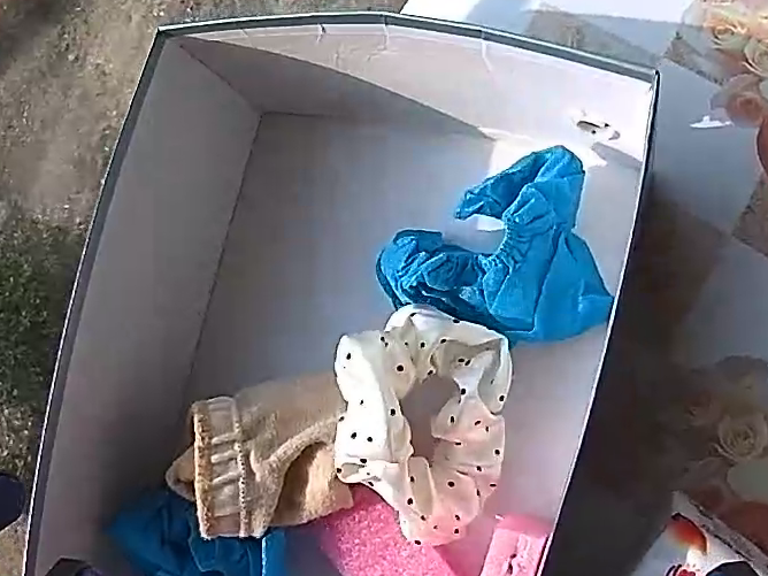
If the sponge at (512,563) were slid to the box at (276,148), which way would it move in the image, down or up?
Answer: up
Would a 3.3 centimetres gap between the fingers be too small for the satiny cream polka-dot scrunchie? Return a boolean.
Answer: True
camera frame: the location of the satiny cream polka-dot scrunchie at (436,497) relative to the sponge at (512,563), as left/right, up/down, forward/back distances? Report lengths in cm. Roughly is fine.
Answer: left 3, up 2, forward 2
